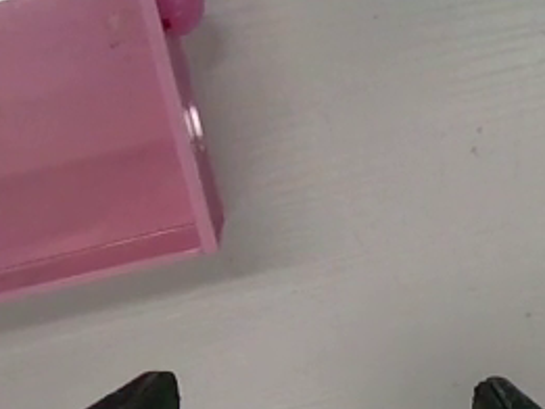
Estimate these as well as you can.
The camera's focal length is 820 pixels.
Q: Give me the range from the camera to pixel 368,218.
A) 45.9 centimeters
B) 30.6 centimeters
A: B)
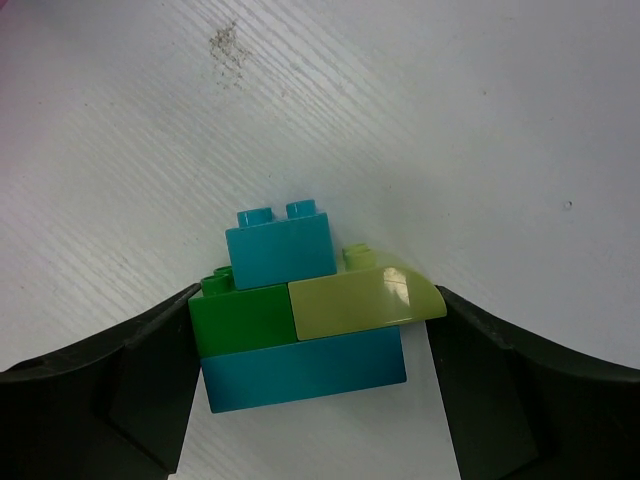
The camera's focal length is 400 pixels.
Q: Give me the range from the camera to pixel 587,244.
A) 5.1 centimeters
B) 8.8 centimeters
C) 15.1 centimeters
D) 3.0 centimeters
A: C)
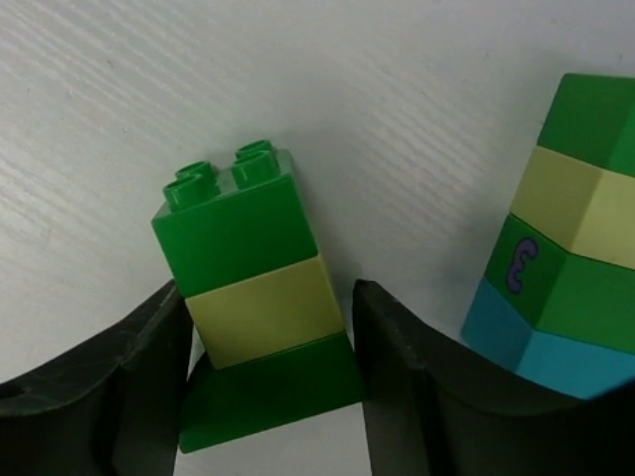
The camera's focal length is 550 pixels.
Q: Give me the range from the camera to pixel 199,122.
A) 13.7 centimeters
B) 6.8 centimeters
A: A)
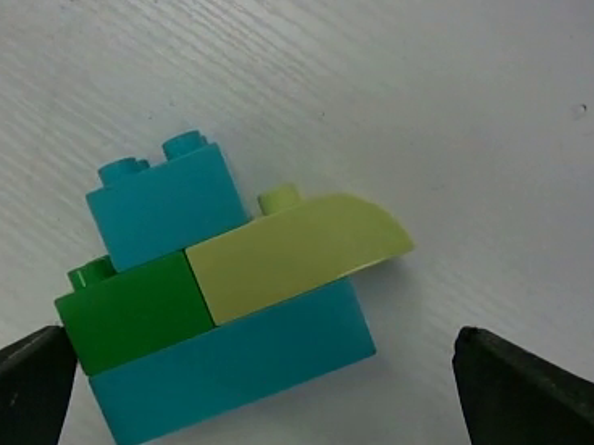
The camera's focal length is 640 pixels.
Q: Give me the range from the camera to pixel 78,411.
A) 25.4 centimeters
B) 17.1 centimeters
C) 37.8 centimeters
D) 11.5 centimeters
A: B)
